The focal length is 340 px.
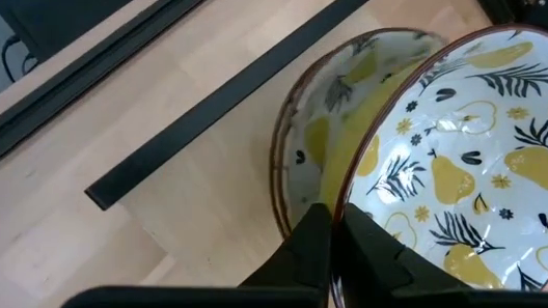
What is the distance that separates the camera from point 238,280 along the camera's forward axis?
7.40 inches

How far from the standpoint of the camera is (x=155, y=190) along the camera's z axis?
0.18 m

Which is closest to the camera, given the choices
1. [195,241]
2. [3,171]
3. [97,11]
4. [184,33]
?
[195,241]

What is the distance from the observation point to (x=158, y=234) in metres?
0.17

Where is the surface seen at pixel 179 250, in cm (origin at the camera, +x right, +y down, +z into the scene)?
(-4.9, 5.0, 17.8)

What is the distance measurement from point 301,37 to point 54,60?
22.3 cm

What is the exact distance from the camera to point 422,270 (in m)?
0.06

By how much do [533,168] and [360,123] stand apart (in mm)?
99

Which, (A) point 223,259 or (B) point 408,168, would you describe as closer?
(B) point 408,168

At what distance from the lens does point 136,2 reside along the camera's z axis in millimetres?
304

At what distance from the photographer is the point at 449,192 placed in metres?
0.15

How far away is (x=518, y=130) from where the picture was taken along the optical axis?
140 millimetres

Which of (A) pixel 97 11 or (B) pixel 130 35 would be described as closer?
(B) pixel 130 35

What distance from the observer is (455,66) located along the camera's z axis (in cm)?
12.3

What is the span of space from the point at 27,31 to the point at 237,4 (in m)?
0.33

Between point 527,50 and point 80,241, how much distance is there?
0.33m

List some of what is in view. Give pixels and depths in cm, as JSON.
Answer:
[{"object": "patterned bowls", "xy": [478, 172], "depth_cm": 14.8}]

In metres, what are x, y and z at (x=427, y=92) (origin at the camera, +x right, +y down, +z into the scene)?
(0.061, -0.024, 0.130)
